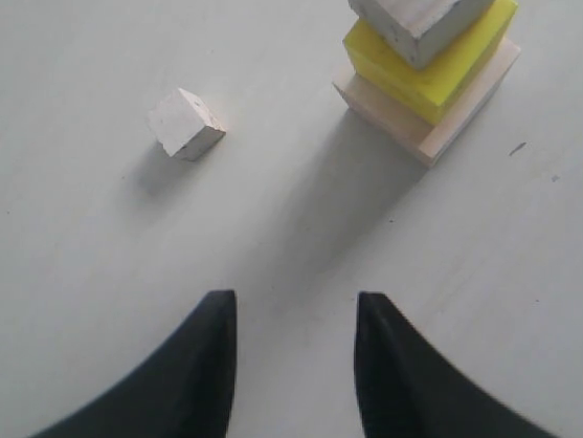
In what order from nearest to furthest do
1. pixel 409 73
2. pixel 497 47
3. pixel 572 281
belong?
pixel 409 73, pixel 497 47, pixel 572 281

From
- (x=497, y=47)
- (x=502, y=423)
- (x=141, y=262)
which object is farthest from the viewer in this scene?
(x=141, y=262)

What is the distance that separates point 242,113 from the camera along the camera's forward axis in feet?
1.383

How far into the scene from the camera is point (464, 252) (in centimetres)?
38.0

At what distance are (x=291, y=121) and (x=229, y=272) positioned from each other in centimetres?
13.4

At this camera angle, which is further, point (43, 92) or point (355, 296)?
point (43, 92)

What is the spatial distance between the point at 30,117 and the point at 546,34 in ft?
1.430

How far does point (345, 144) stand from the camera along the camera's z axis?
40.0 centimetres

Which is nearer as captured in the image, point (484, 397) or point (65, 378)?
point (484, 397)

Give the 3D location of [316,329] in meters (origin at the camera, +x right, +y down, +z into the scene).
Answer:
(0.020, 0.086, 0.410)

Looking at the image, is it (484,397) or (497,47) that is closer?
(484,397)

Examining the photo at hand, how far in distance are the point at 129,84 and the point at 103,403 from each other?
0.417 metres

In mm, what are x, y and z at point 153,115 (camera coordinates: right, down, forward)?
(-108, -80, 399)

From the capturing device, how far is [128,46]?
44.7 centimetres

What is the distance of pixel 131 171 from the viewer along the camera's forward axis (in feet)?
1.471

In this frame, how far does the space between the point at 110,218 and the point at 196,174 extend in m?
0.089

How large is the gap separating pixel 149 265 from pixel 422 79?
291 millimetres

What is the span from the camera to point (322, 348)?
0.408 meters

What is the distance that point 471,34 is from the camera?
244mm

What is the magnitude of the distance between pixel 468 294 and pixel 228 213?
0.196 m

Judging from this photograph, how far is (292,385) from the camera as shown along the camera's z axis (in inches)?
16.35

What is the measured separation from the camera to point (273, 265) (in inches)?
16.43

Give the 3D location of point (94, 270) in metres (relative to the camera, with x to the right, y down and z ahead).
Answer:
(-0.172, 0.045, 0.459)
